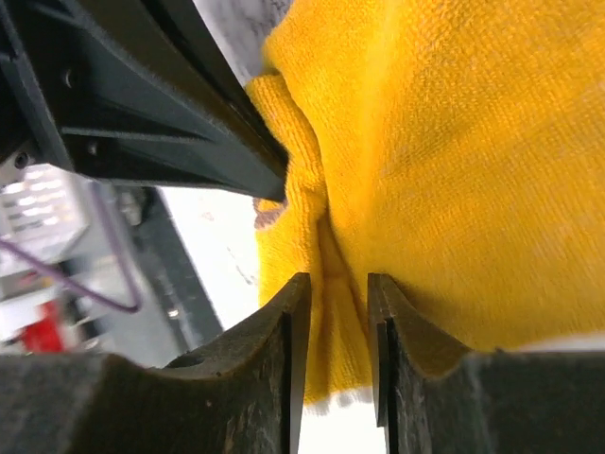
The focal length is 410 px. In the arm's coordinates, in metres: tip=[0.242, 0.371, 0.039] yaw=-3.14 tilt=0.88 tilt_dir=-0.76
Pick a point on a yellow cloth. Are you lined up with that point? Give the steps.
Yellow cloth: pixel (516, 134)
Going straight down, the gripper lands at: (359, 271)
Error right in the image ~ 0.054 m
Error up in the image ~ 0.054 m
Image right, in the arm's axes = (cos(yaw), sin(yaw)) = (cos(-3.14), sin(-3.14)) = (-1.000, -0.002)
Image up, in the arm's axes = (-sin(yaw), cos(yaw)) = (0.002, -1.000)
Move = error right * image right + error up * image up = 0.054 * (-1.000, -0.002) + 0.054 * (0.002, -1.000) = (-0.054, -0.054) m
Goal = tip + move = (0.242, 0.371) + (-0.054, -0.054) = (0.188, 0.317) m
Length of the move = sqrt((-0.054)**2 + (-0.054)**2) = 0.076 m
Lined up (within 0.02 m)? 0.076 >= 0.02, so no
